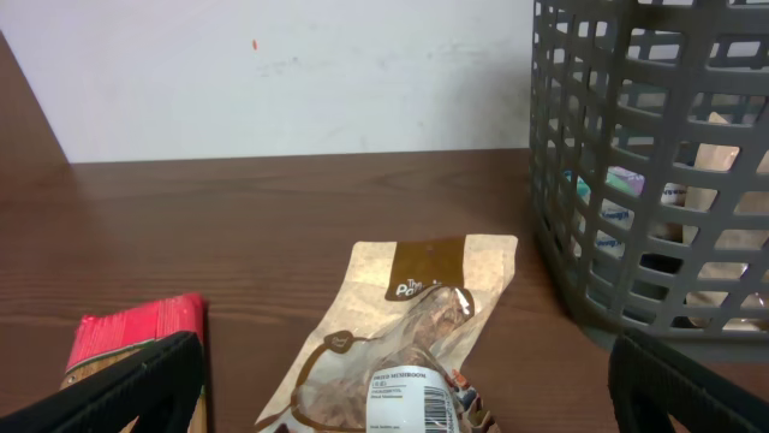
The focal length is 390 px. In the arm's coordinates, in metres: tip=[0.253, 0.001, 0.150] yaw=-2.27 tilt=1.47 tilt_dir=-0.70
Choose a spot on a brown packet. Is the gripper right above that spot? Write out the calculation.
Brown packet: at (399, 328)
Going straight down, the gripper lands: below the picture
Gap right in the picture ≈ 0.003 m
Gap up in the picture ≈ 0.137 m
Picture right, in the arm's axes = (cos(yaw), sin(yaw)) = (cos(-2.27), sin(-2.27)) = (-0.644, -0.765)
Picture up, in the arm's axes = (-sin(yaw), cos(yaw)) = (0.765, -0.644)
Move = gap right · picture right + gap up · picture up = 0.003 · (-0.644, -0.765) + 0.137 · (0.765, -0.644) = (0.103, -0.091) m
Goal = tip + move = (0.253, 0.001) + (0.103, -0.091) = (0.356, -0.090) m
Distance to move = √(0.103² + (-0.091)²) = 0.137 m
Lined up (within 0.02 m)? 0.137 ≥ 0.02, so no
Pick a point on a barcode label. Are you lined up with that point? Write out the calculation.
Barcode label: at (436, 410)
Going straight down, the gripper lands: below the picture
Gap right in the picture ≈ 0.022 m
Gap up in the picture ≈ 0.056 m
Picture right, in the arm's axes = (cos(yaw), sin(yaw)) = (cos(-2.27), sin(-2.27)) = (-0.644, -0.765)
Picture up, in the arm's axes = (-sin(yaw), cos(yaw)) = (0.765, -0.644)
Move = gap right · picture right + gap up · picture up = 0.022 · (-0.644, -0.765) + 0.056 · (0.765, -0.644) = (0.029, -0.053) m
Goal = tip + move = (0.253, 0.001) + (0.029, -0.053) = (0.282, -0.052) m
Distance to move = √(0.029² + (-0.053)²) = 0.060 m
Lined up (within 0.02 m)? 0.060 ≥ 0.02, so no
